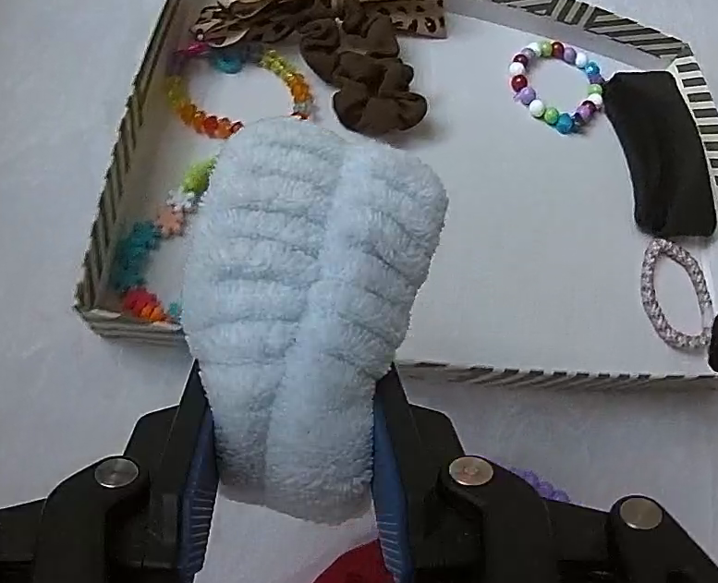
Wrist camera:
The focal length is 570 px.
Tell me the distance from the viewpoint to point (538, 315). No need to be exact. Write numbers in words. Two hundred sixty millimetres.
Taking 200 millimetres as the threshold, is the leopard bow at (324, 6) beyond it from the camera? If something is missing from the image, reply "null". Yes.
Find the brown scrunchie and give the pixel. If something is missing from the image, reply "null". (371, 79)
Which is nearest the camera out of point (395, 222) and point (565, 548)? Point (565, 548).
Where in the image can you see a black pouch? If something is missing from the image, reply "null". (666, 163)
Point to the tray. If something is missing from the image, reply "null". (149, 79)
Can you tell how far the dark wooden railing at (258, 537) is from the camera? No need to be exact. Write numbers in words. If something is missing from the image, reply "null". null
